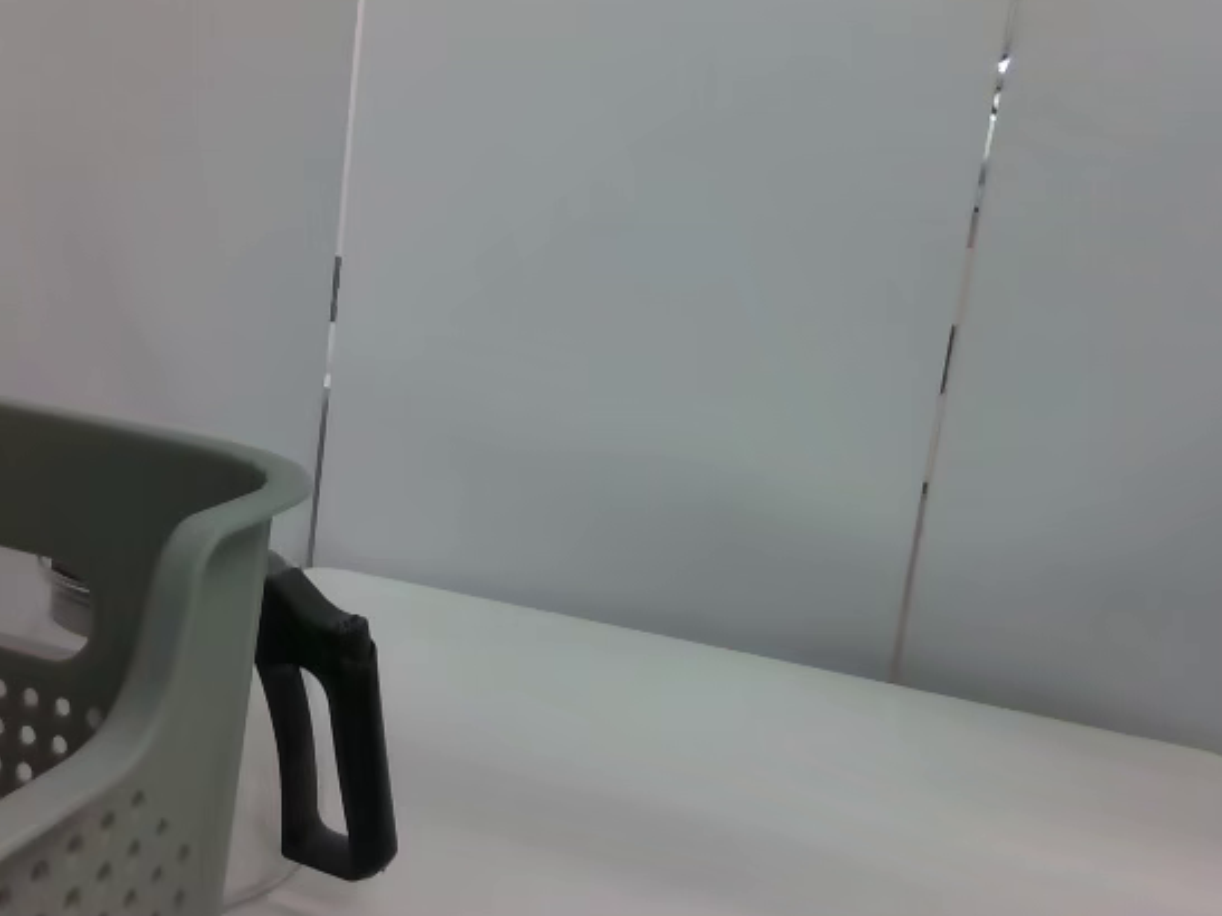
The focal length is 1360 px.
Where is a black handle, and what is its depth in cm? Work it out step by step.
Position in the image: (304, 633)
Edge pixels: (308, 581), (340, 877)
Span in the image = sqrt((340 - 308)^2 + (877 - 581)^2) = 298 px
Actual span: about 10.5 cm
Depth = focal length * actual span / span in the image = 1360 * 10.5 / 298 = 47.9 cm
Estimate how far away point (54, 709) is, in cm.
35.3
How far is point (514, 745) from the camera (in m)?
0.659
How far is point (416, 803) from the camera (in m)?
0.588
